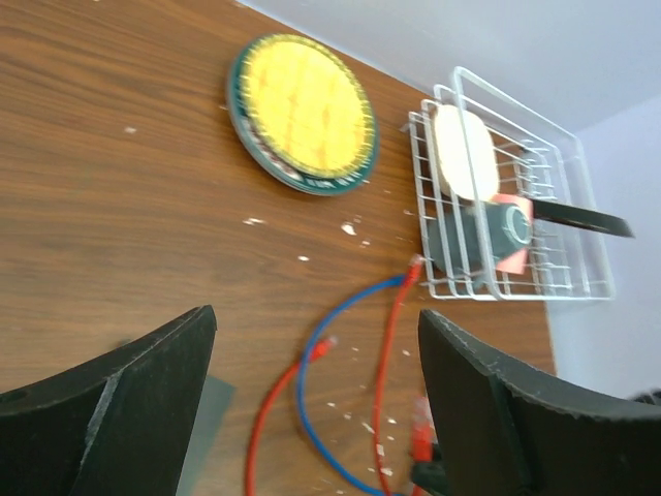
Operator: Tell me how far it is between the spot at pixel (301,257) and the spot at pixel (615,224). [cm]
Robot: 47.9 cm
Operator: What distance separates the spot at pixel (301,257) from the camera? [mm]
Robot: 451 mm
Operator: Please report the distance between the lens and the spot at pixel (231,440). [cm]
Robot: 36.3 cm
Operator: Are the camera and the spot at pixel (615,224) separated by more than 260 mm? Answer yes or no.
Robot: Yes
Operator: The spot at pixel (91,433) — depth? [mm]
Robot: 73 mm
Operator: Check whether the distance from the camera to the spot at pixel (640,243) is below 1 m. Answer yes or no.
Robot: Yes
